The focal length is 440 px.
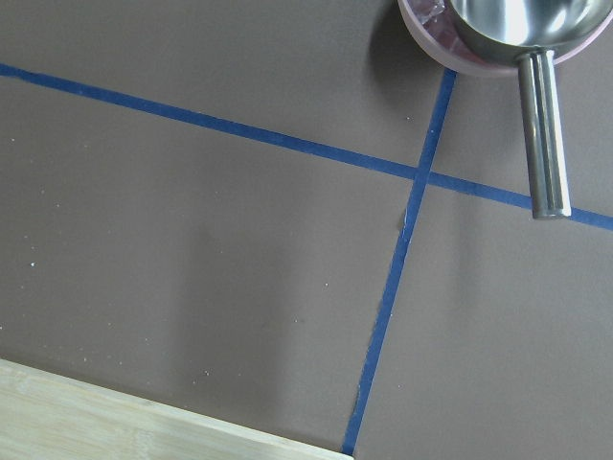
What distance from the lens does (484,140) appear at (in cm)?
35.3

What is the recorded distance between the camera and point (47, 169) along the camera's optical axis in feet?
1.218

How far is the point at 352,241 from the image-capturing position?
1.185ft

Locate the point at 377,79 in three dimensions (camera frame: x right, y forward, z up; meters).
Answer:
(0.056, 0.356, 0.120)

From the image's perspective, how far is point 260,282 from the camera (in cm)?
36.6

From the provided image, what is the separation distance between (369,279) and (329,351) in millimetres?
68

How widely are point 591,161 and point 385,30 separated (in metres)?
0.194

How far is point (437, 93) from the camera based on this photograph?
35.4 cm

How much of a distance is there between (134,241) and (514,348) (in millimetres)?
324

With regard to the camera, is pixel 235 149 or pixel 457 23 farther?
pixel 235 149

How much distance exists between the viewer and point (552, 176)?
24.2cm

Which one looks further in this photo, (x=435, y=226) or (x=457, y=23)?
(x=435, y=226)

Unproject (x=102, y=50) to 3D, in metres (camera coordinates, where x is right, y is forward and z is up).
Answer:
(-0.170, 0.366, 0.147)

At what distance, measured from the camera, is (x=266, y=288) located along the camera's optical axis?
366mm

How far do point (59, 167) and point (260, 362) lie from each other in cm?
23.4

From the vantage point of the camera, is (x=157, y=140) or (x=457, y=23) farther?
(x=157, y=140)

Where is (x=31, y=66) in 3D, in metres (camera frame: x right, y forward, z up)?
(-0.231, 0.369, 0.136)

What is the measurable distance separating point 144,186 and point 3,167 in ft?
0.402

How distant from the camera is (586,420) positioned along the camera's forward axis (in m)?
0.356

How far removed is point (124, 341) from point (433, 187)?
0.286 meters

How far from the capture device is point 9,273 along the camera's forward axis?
37.6 cm
